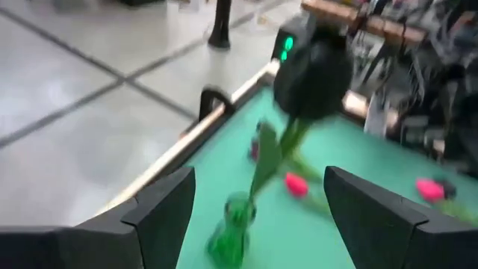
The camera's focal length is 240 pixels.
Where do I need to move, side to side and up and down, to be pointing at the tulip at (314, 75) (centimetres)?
Slide 1.8 cm right and 4.6 cm up.
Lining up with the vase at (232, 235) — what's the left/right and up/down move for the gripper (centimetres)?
Go 2.1 cm left and 16.7 cm down.
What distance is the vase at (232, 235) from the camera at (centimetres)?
It's about 30.6 cm away.
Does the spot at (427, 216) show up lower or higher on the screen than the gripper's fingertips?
The spot at (427, 216) is lower in the picture.
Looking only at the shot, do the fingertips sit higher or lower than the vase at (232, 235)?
The fingertips are higher in the shot.
